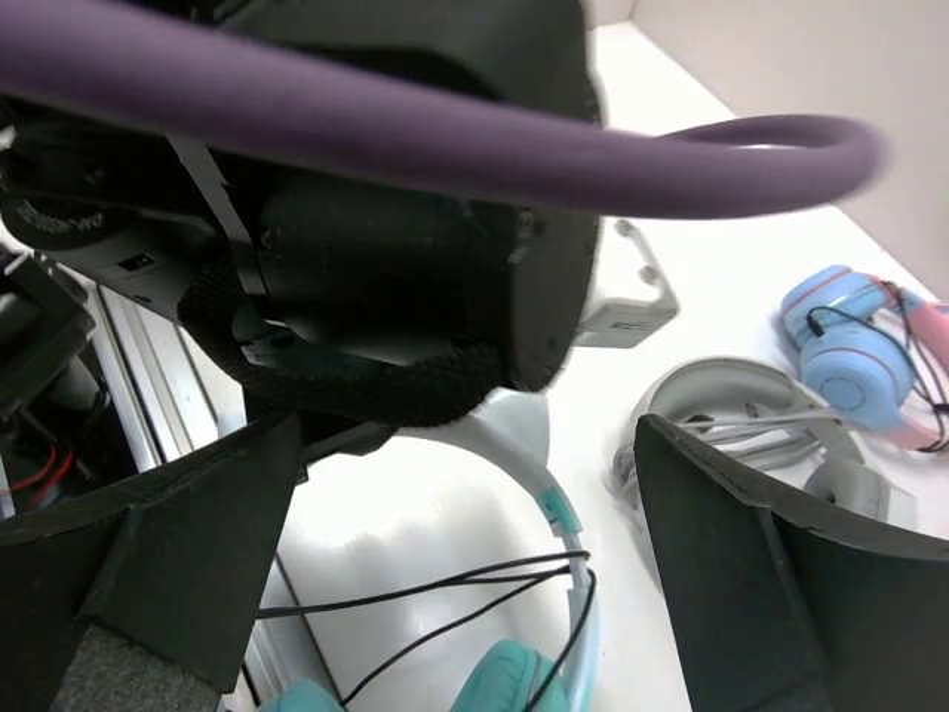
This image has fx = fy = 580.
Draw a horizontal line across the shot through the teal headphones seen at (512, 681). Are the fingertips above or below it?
Above

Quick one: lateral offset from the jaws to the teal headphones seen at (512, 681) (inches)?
Right 0.6 in

